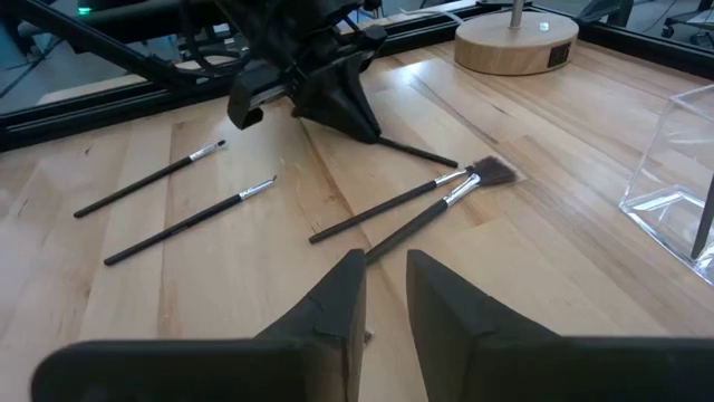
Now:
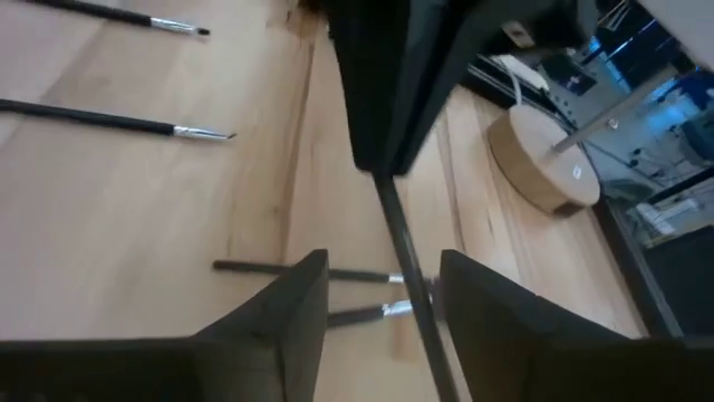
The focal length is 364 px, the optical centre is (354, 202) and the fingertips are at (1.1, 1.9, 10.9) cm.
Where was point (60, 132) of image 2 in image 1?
[183, 237]
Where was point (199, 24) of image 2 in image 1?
[215, 141]
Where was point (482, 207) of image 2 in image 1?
[485, 103]
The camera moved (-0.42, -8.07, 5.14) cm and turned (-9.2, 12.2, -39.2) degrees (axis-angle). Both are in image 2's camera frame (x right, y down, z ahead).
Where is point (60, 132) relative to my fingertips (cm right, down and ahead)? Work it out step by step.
Match in image 1: (183, 237)
Lens distortion: small
Without the rotation = (183, 237) rotated by (9.2, -12.2, 39.2) degrees = (117, 20)
Parallax in y = 20 - 132 = -112 px
Pixels from centre = 20 - 202 = -182 px
Depth = (focal length × move down - pixels from centre × move ahead) / parallax = (364 × (-8.07) - (-182) × 5.14) / (-112) = (-2937.48 - (-935.48)) / (-112) = -2002 / (-112) = 17.9 cm
Right of the camera ≈ -14.6 cm
Down from the camera ≈ -3.5 cm
From the fingertips = (right, down, depth) - fingertips = (-14.6, -3.5, 17.9) - (1.1, 1.9, 10.9) = (-15.7, -5.4, 7.0) cm
Between the fingers? no
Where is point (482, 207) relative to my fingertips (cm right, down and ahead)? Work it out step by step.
Match in image 1: (485, 103)
Lens distortion: small
Without the rotation = (485, 103) rotated by (9.2, -12.2, 39.2) degrees = (461, 130)
Parallax in y = 130 - 207 = -77 px
Pixels from centre = 130 - 202 = -72 px
Depth = (focal length × move down - pixels from centre × move ahead) / parallax = (364 × (-8.07) - (-72) × 5.14) / (-77) = (-2937.48 - (-370.08)) / (-77) = -2567.4 / (-77) = 33.3 cm
Right of the camera = (x - centre x) × depth / focal length = (482 - 354) × 33.3 / 364 = 11.7 cm
Down from the camera = (y - centre y) × depth / focal length = (207 - 202) × 33.3 / 364 = 0.5 cm
From the fingertips = (right, down, depth) - fingertips = (11.7, 0.5, 33.3) - (1.1, 1.9, 10.9) = (10.6, -1.4, 22.4) cm
Between the fingers? no
